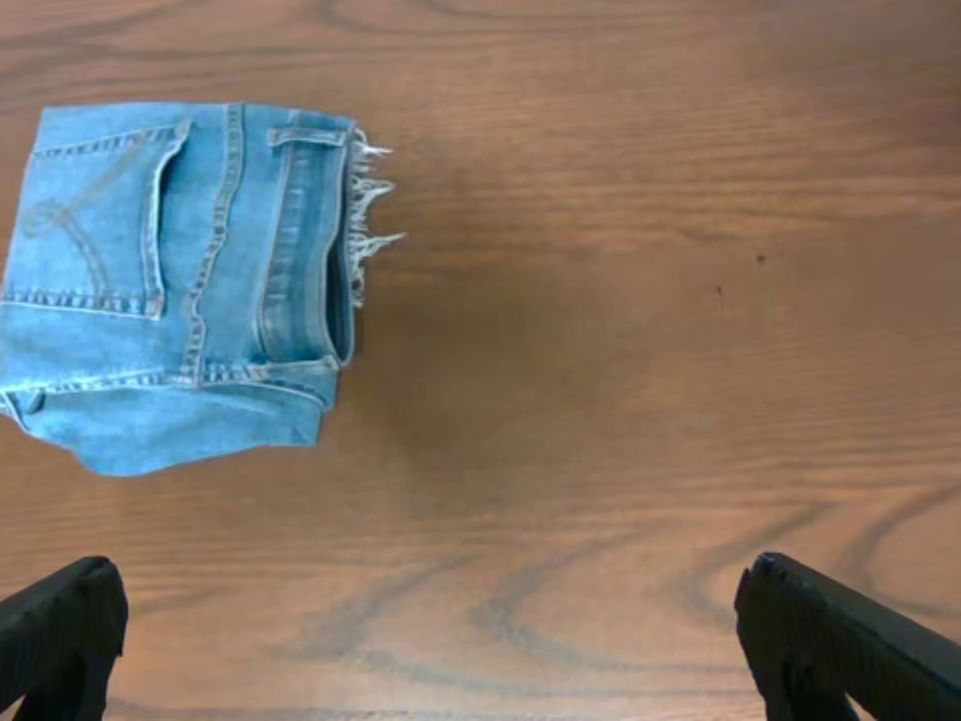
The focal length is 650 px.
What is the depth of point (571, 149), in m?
0.470
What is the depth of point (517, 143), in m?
0.474
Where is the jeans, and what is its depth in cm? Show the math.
Position in the image: (191, 241)
Endpoints: (156, 470), (231, 105)
Span in pixels = √((231 − 156)² + (470 − 105)²) = 373 px
Physical span ≈ 23.9 cm
Depth = focal length × physical span ÷ span in pixels = 650 × 23.9 ÷ 373 = 41.6 cm
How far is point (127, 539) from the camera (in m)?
0.398
